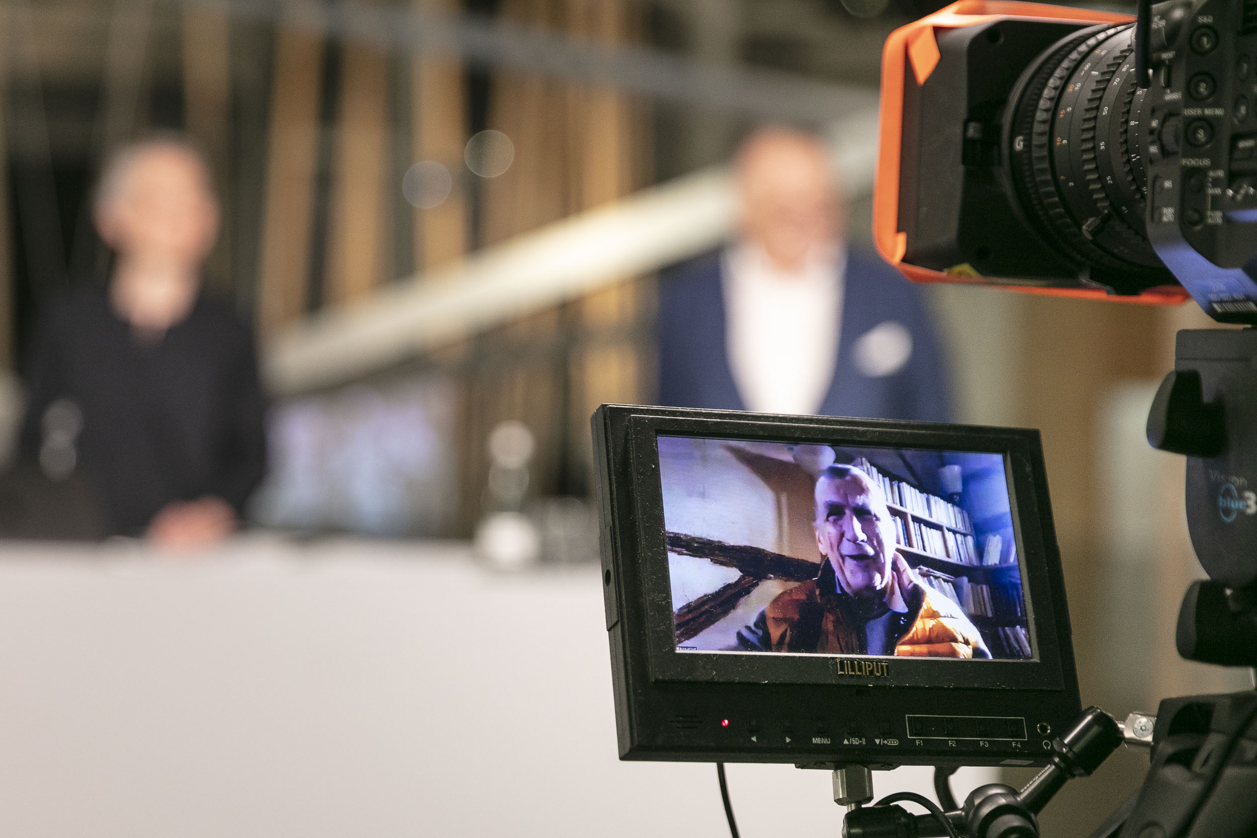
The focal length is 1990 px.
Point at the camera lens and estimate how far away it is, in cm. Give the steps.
Pixel: (1085, 152)
Edge pixels: (1070, 36), (1105, 283)
Size in the image = √((1105 - 1070)² + (283 - 36)²) = 249 px
True size ≈ 9.9 cm
Distance = focal length · true size / size in the image = 1990 · 9.9 / 249 = 79.1 cm
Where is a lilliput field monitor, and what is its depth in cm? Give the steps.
Pixel: (830, 589)
Edge pixels: (604, 548), (1067, 635)
Size in the image = √((1067 - 604)² + (635 - 548)²) = 471 px
True size ≈ 18.2 cm
Distance = focal length · true size / size in the image = 1990 · 18.2 / 471 = 76.9 cm
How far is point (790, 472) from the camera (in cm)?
77.8
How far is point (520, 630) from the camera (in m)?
1.08
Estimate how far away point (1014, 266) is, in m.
0.83
